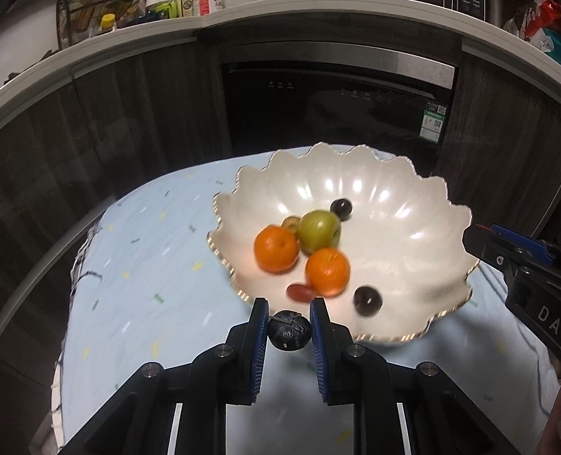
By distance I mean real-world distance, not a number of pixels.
Between point (356, 169) and point (336, 63), the distance is 28.1 centimeters.
The depth of point (435, 341) is 17.9 centimeters.
Relative to the camera, point (402, 376) sits at a depth of 5.9 centimeters.
From where the picture was taken, point (356, 169) is about 32.6 centimeters away.
